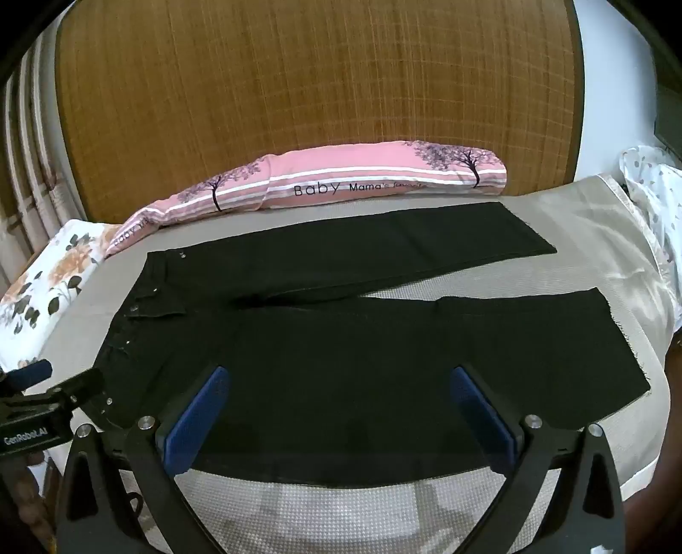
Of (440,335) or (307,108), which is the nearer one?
(440,335)

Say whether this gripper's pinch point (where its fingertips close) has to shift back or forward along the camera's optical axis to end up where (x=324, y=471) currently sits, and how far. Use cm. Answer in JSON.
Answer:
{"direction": "forward", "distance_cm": 4.5}

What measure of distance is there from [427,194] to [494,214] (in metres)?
0.155

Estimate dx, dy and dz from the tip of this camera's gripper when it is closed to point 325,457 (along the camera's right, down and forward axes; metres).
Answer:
(-0.012, 0.101, 0.054)

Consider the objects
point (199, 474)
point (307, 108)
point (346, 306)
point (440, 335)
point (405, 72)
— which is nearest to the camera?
point (199, 474)

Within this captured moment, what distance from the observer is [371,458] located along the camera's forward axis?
0.179 m

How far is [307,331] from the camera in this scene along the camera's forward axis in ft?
0.938

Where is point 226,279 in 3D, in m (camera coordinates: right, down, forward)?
(-0.163, -0.015, 0.359)

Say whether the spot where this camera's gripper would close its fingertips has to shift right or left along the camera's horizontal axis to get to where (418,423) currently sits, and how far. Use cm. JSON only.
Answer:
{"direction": "right", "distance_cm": 6.6}

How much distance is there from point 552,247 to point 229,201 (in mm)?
671

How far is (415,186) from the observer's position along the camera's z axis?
51.3cm

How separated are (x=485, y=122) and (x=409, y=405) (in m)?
0.706

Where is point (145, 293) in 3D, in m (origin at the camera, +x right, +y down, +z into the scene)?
(-0.330, 0.006, 0.360)

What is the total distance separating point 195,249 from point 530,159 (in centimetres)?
90.3

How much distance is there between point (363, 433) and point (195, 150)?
821 millimetres

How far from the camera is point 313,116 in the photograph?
0.567 meters

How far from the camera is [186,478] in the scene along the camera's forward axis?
164 millimetres

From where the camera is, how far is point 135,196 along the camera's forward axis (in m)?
0.704

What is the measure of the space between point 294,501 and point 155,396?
0.193 m

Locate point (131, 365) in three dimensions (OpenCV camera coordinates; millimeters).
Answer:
(-273, 100, 256)

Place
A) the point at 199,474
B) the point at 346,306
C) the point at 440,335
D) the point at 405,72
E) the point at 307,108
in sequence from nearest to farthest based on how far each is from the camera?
the point at 199,474, the point at 440,335, the point at 346,306, the point at 405,72, the point at 307,108

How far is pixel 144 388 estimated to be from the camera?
23.3 cm

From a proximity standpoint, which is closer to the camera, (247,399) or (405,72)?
(247,399)

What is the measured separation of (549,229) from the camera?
40.7 cm

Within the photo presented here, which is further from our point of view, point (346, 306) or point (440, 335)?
point (346, 306)

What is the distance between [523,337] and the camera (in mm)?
242

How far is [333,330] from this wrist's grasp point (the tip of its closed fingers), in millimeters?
155
